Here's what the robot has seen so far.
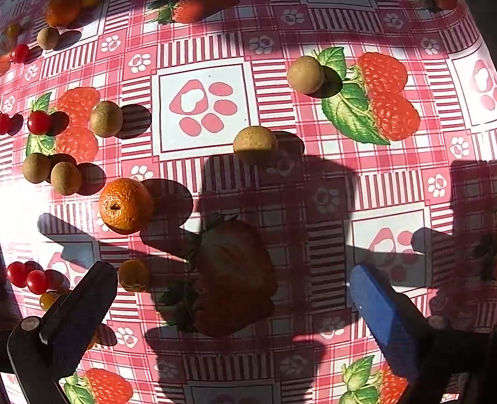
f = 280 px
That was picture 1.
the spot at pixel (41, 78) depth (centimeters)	18.9
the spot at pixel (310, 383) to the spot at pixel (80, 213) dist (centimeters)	22.2
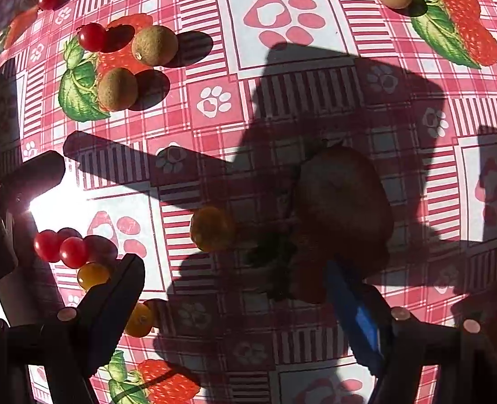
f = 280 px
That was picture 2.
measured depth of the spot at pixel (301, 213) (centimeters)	14.4
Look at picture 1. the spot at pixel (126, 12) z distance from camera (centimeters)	19.0
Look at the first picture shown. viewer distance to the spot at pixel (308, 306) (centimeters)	18.2
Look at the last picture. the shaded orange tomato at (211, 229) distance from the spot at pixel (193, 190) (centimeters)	2.9
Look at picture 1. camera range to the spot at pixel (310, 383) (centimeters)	18.0
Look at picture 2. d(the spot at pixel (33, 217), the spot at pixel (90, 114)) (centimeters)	9.6
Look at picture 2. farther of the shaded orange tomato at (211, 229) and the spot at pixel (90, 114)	spot at pixel (90, 114)
